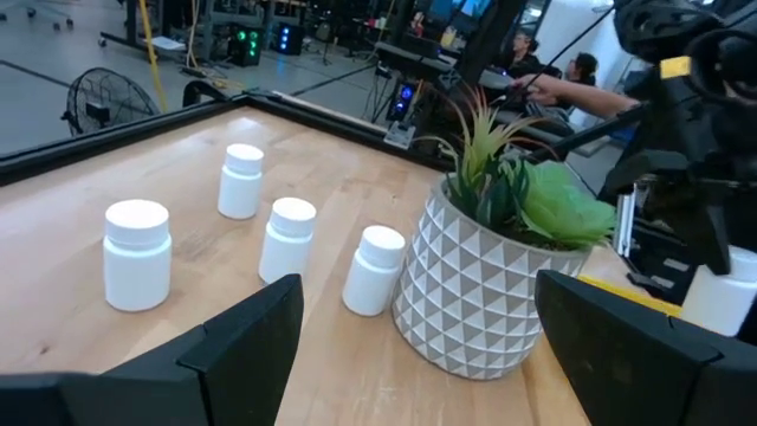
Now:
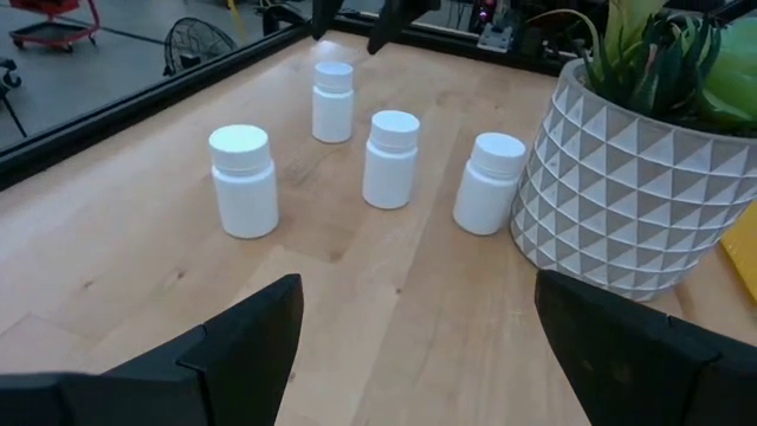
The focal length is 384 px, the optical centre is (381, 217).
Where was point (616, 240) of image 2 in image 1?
[470, 325]
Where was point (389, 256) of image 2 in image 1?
hidden
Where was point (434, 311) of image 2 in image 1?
[313, 389]
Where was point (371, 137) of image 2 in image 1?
[271, 222]
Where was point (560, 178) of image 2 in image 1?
[428, 270]
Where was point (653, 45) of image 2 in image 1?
[488, 176]
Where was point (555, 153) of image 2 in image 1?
[425, 249]
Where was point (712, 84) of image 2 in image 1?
[527, 210]
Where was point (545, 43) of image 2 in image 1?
[441, 145]
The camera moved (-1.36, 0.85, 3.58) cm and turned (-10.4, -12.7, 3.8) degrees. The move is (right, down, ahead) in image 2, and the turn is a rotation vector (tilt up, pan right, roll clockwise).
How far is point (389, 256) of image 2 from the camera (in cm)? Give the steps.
Match in image 1: hidden, so can't triangulate
Depth ≈ 27.3 cm
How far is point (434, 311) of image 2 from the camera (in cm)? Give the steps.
Match in image 1: (313, 389)
Lens distortion: small
With the camera's turn undone = (313, 389) rotated by (10.4, 12.7, -3.8) degrees = (409, 310)
Disparity in x = 409 − 434 = -25 px
Pixels from centre = 409 − 381 = 28 px
Depth = (focal length × move right − pixels from centre × move ahead) ÷ disparity = (384 × (-1.36) − 28 × 3.58) ÷ (-25) = (-522.24 − 100.24) ÷ (-25) = -622.48 ÷ (-25) = 24.9 cm
